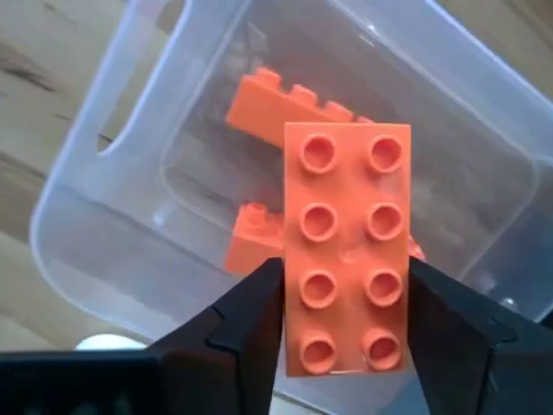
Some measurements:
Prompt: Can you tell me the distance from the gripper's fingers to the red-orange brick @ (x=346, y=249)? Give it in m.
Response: 0.018 m

